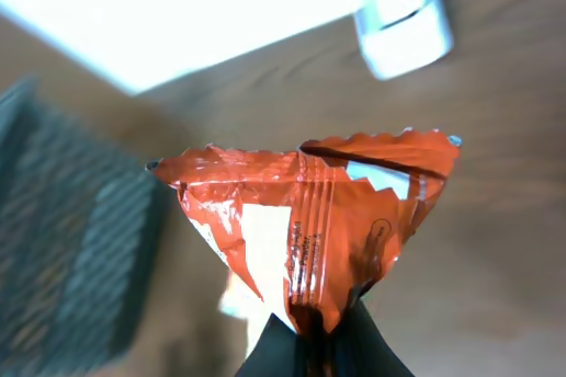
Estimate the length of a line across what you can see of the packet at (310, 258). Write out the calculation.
Physical size ≈ 3.9 cm
Edge pixels: (302, 145), (316, 329)
Size in the image = sqrt((316 - 302)^2 + (329 - 145)^2) = 185 px
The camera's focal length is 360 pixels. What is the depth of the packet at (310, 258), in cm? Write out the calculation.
Depth = focal length * physical size / size in the image = 360 * 3.9 / 185 = 7.6 cm
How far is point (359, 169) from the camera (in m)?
0.08
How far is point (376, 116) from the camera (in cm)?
47.1
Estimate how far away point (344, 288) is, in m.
0.07
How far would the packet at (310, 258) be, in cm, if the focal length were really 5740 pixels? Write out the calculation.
Depth = focal length * physical size / size in the image = 5740 * 3.9 / 185 = 121.0 cm
